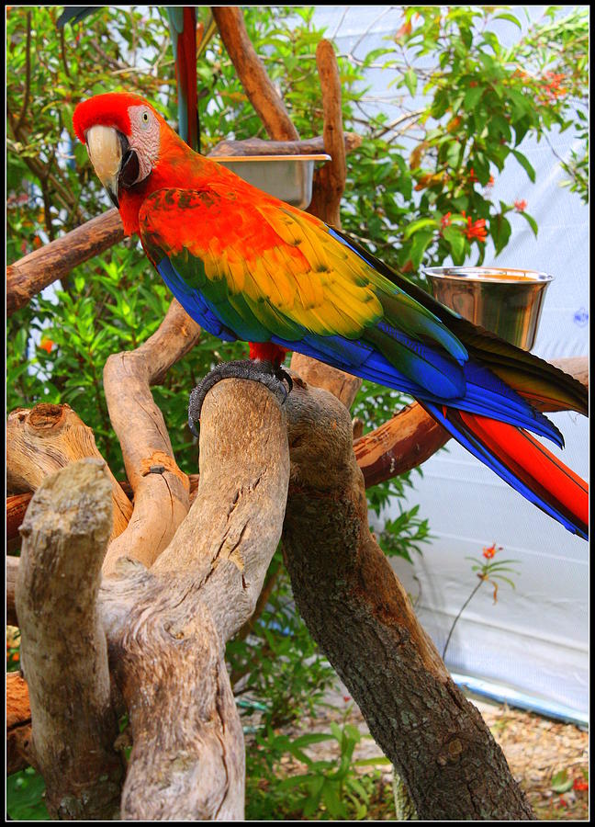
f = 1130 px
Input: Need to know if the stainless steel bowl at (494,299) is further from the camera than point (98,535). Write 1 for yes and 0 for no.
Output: 1
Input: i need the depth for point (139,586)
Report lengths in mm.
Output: Approx. 806 mm.
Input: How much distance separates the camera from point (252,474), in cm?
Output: Approx. 94.9 cm.
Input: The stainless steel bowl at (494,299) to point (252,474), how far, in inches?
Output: Approx. 17.7 in.
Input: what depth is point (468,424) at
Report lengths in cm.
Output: Approx. 103.3 cm.
